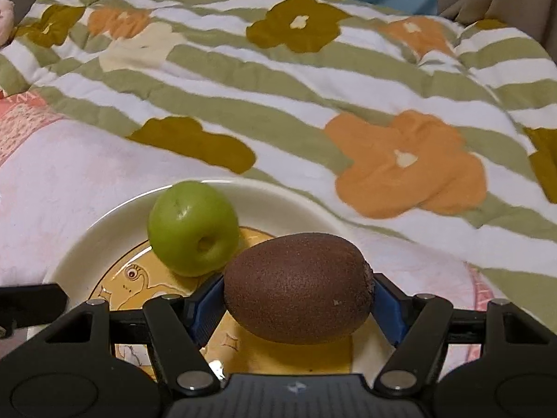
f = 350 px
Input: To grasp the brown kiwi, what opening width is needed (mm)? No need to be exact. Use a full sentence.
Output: The physical width of the brown kiwi comes out to 56 millimetres.
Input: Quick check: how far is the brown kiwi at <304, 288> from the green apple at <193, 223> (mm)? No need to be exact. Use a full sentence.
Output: The estimated distance from the green apple at <193, 223> to the brown kiwi at <304, 288> is 82 millimetres.
